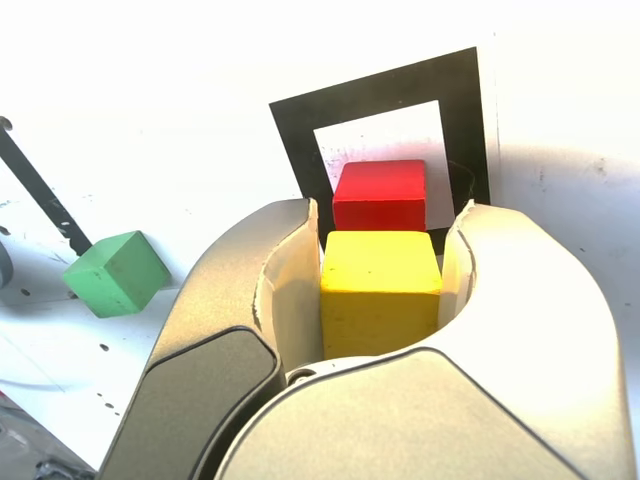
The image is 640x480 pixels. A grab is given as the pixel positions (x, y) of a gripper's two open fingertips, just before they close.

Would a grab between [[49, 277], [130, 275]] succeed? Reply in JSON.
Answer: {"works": false, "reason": "finger_hits_object"}

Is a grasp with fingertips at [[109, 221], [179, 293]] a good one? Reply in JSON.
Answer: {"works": true}

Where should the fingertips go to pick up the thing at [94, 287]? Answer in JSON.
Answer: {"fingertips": [[77, 227], [165, 300]]}

